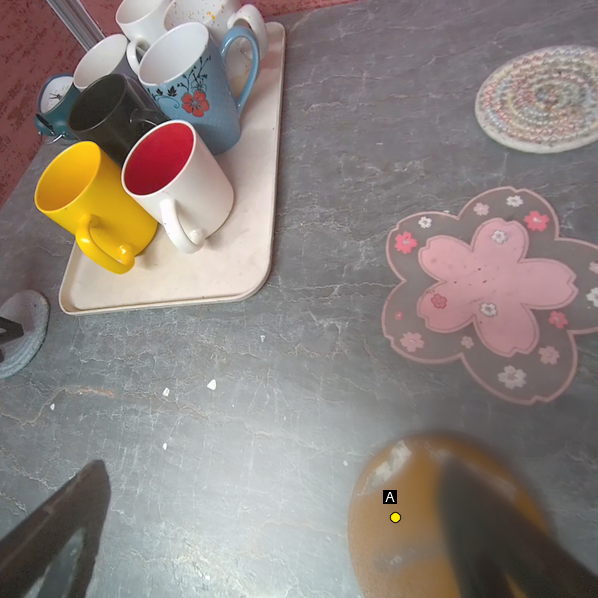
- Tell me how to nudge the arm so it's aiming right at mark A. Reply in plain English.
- 81 millimeters to the right and 123 millimeters down in the end effector's frame.
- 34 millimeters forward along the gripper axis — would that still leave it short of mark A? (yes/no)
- yes
